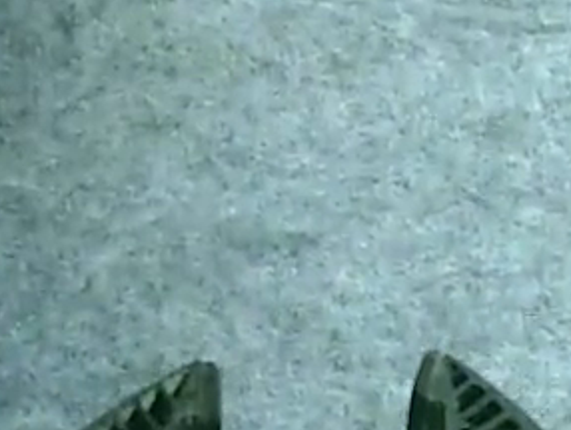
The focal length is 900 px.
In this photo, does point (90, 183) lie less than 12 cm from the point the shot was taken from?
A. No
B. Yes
A
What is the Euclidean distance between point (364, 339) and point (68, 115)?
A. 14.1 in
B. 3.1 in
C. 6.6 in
B
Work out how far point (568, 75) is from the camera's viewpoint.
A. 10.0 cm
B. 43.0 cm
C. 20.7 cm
C
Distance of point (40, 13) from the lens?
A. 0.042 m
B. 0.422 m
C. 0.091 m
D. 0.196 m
D
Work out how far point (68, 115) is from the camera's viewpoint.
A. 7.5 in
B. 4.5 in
A
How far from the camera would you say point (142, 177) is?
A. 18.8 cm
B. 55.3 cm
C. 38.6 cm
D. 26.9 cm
A
